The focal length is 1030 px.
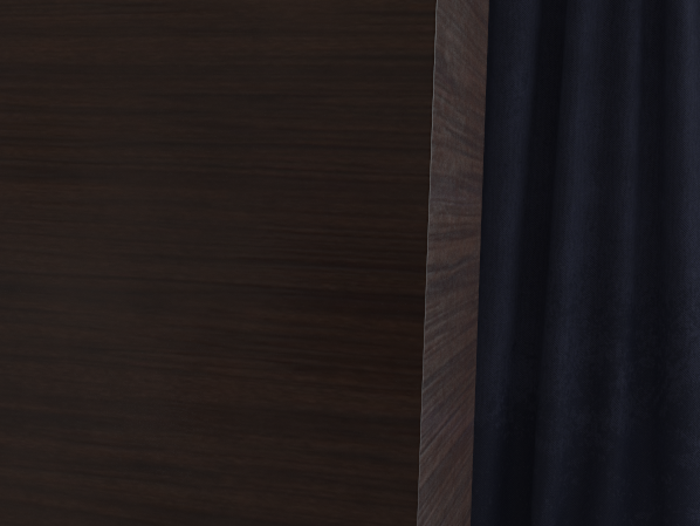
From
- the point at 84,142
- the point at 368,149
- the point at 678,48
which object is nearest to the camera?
the point at 368,149

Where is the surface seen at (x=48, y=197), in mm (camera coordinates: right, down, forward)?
(-385, -84, 1317)

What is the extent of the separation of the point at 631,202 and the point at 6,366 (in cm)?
182

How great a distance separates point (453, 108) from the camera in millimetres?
1327

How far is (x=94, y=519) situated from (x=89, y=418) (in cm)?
12

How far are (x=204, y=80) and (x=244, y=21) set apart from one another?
0.09 metres

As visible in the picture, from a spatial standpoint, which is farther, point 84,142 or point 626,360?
point 626,360

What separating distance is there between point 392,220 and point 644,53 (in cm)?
176

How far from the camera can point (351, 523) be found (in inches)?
48.5

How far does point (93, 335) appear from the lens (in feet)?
4.29

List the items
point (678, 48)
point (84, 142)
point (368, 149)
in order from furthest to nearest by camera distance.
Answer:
1. point (678, 48)
2. point (84, 142)
3. point (368, 149)

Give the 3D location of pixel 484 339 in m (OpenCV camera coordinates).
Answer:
(0.36, 0.20, 2.78)

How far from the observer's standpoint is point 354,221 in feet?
3.99

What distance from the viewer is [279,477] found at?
1253 millimetres

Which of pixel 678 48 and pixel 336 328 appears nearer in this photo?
pixel 336 328

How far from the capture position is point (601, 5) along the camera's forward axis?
8.87ft

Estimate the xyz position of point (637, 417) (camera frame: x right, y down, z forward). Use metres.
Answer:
(0.76, 0.41, 2.79)

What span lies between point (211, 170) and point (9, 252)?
11.7 inches

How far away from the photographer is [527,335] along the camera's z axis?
9.34ft

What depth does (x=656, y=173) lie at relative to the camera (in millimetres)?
2737

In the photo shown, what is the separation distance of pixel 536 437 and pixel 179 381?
1676 mm

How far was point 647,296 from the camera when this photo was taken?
2.77m

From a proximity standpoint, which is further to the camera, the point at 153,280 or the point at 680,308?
the point at 680,308
